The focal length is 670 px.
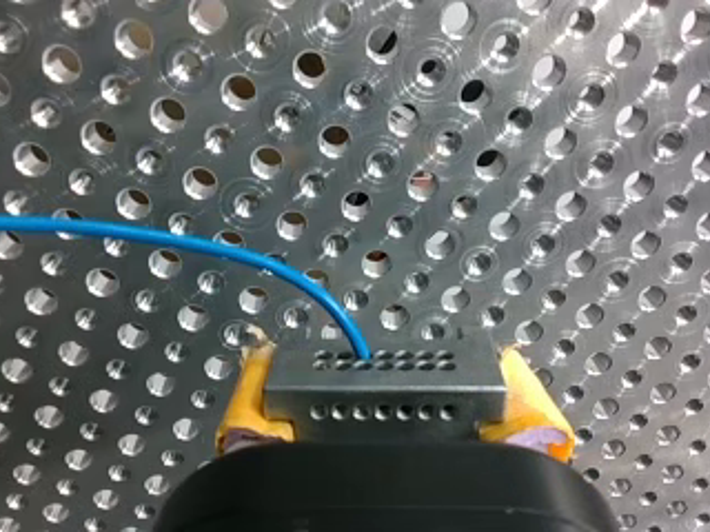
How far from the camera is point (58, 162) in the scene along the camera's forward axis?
18.6 centimetres

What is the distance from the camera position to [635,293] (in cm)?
21.2

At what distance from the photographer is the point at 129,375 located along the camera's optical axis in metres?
0.22

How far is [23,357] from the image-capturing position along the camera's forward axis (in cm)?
21.5

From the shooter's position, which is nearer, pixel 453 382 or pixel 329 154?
pixel 453 382

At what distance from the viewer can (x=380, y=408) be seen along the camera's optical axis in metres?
0.12

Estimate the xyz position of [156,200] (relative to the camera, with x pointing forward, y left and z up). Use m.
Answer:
(0.192, 0.056, 0.019)

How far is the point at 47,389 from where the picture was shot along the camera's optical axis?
0.722ft

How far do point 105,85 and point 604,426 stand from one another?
0.641ft

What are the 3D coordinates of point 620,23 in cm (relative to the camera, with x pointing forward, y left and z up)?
(17.5, -6.9, 6.3)

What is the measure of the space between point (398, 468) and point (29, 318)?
16.5cm

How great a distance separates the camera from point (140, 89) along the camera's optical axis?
0.18 meters

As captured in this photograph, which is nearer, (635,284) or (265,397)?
(265,397)

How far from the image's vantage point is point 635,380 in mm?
230

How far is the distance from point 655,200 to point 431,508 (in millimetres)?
155

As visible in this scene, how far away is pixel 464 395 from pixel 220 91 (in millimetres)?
110

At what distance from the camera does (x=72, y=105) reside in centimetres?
18.0

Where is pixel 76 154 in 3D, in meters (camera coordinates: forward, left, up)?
(0.185, 0.076, 0.030)

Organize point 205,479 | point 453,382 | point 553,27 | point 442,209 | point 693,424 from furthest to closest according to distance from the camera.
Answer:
point 693,424 > point 442,209 > point 553,27 > point 453,382 > point 205,479

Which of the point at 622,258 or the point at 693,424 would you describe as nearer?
the point at 622,258

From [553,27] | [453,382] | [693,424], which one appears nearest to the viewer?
[453,382]

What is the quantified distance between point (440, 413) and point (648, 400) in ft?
0.49

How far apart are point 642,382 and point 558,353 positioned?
3.3cm
